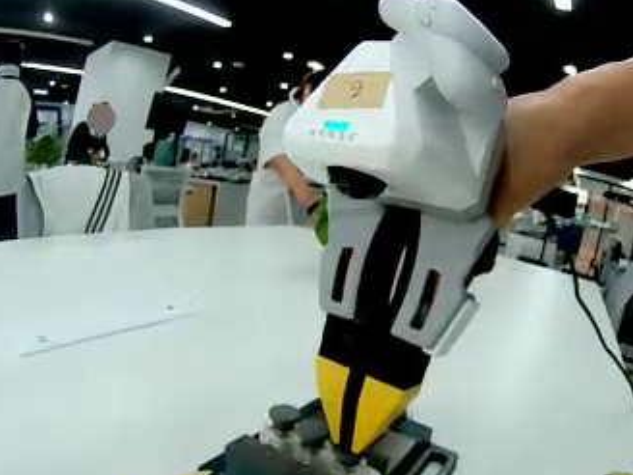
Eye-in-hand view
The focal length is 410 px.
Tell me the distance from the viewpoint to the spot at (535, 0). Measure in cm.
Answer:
237.7 centimetres
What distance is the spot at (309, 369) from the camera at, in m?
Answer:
0.429 metres
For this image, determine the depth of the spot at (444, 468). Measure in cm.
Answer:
25.5 centimetres
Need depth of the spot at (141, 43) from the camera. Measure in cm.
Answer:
394.5 centimetres
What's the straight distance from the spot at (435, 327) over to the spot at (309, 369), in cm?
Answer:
29.0 centimetres
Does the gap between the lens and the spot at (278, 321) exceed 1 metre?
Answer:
no
